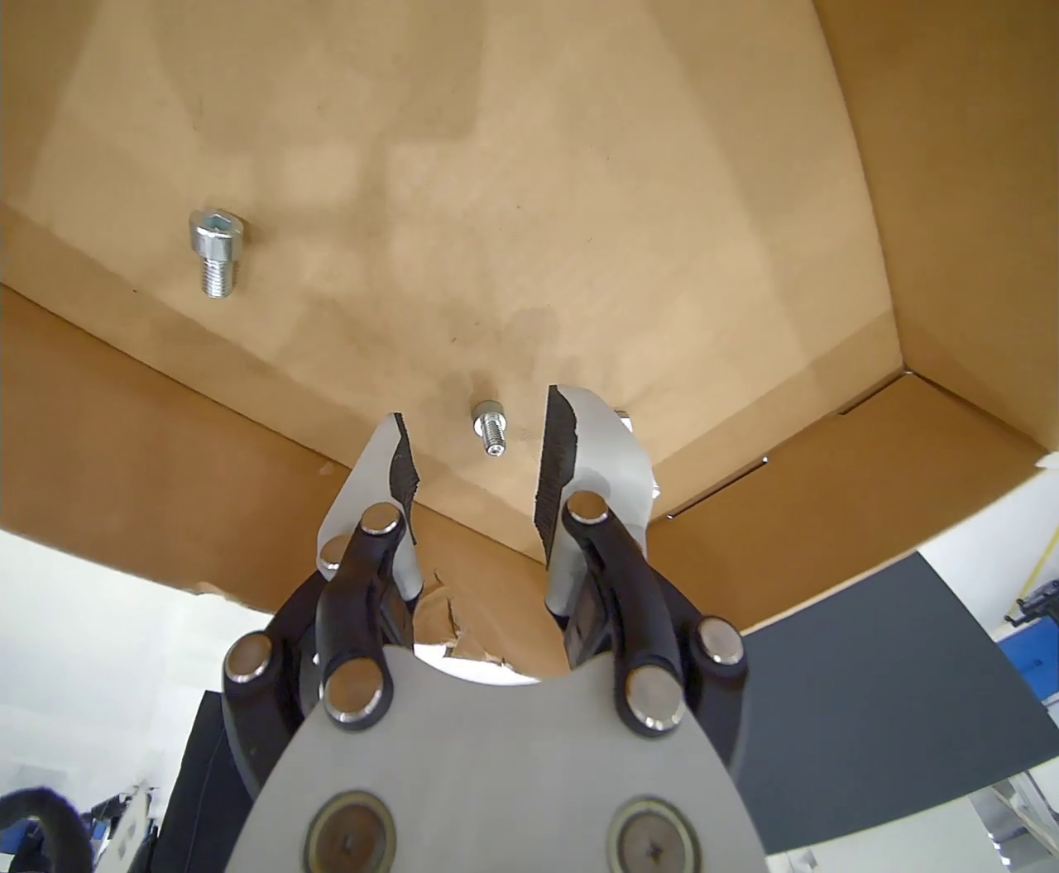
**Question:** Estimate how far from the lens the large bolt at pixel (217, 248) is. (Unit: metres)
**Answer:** 0.097 metres

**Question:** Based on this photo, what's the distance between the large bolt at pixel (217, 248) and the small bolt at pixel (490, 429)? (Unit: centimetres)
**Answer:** 9.3 centimetres

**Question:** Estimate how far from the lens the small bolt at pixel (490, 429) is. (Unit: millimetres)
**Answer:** 146 millimetres

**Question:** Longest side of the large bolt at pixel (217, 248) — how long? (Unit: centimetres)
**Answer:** 2.3 centimetres

